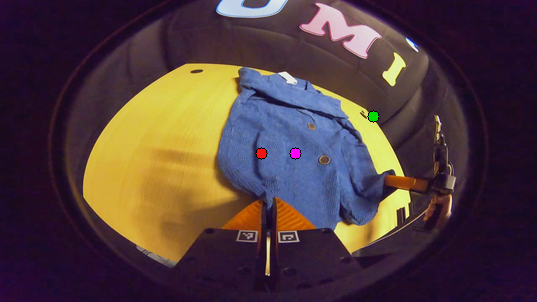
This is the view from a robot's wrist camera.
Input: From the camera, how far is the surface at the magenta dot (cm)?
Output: I'd say 24.0 centimetres.
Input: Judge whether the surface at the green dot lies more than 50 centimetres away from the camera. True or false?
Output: True.
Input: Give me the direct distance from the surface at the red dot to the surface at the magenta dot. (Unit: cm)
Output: Close to 6.6 centimetres.
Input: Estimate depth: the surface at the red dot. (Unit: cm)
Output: That's 21.5 centimetres.
